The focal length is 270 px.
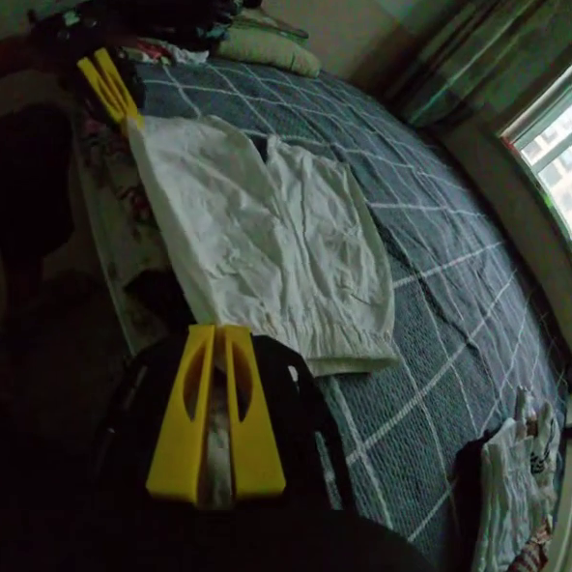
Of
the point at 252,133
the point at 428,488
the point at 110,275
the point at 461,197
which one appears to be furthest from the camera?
the point at 461,197

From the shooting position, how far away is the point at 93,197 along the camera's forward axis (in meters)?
0.37

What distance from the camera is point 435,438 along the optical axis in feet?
1.51

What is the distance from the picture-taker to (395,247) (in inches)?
26.58

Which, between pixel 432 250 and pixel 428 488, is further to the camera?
pixel 432 250

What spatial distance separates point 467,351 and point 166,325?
0.78m

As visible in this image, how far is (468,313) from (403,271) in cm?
35.8

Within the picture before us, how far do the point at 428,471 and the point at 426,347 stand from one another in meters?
0.27

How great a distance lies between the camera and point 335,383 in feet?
1.30

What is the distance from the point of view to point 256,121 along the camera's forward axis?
653 mm

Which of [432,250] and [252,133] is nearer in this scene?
[252,133]

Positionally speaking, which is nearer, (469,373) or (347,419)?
(347,419)

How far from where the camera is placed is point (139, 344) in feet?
0.97

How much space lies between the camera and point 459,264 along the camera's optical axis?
936 millimetres

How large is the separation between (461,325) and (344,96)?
1.32 m

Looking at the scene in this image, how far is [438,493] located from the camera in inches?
15.94

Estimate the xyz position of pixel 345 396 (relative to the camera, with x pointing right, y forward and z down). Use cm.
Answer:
(9.6, 39.4, 16.5)

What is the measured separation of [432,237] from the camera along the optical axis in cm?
88.4

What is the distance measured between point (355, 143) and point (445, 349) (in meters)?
0.74

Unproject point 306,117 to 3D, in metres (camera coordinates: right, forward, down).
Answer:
(0.089, 0.839, -0.565)

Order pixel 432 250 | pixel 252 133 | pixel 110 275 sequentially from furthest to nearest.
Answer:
pixel 432 250 > pixel 252 133 > pixel 110 275

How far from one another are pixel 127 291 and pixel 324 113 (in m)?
1.00

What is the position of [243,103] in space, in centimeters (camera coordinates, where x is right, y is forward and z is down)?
(-9.7, 68.1, -51.7)
